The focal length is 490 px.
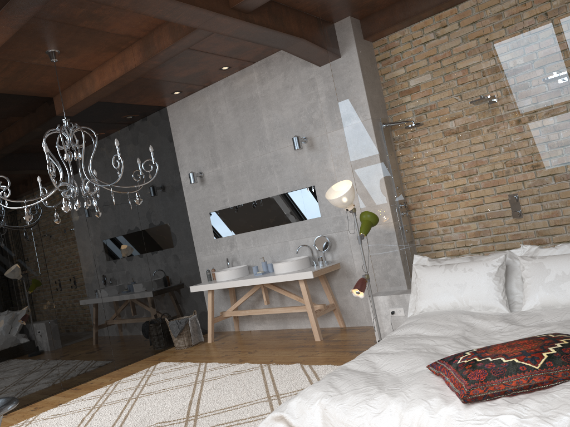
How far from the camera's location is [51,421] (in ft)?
14.4

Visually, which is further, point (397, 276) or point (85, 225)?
point (85, 225)

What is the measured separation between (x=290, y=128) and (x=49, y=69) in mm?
2677

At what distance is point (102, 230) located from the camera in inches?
241

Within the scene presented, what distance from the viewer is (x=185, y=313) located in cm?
687

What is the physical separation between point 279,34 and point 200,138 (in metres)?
2.60

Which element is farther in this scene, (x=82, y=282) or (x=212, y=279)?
(x=212, y=279)

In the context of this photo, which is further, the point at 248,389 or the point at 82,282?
the point at 82,282

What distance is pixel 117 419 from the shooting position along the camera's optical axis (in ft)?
13.3

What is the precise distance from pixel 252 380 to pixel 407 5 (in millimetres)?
3533

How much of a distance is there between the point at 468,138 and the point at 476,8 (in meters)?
1.02

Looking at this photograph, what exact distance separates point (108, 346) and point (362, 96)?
13.5ft

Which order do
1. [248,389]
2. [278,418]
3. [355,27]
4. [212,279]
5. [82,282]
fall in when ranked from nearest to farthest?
[278,418] → [248,389] → [355,27] → [82,282] → [212,279]

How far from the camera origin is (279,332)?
6.17 metres

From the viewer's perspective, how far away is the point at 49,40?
176 inches

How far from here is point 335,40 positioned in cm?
472

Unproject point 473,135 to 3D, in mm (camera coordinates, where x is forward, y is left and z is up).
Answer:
(4032, -1539, 639)

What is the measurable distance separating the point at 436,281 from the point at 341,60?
7.47 ft

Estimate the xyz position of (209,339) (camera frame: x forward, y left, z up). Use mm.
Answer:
(6415, 980, -1646)

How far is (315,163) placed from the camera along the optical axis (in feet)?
18.9

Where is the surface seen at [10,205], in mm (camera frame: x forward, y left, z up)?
(5325, 2963, 81)

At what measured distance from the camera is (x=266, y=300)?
6.09 meters

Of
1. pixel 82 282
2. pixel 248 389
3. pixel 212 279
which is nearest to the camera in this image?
pixel 248 389
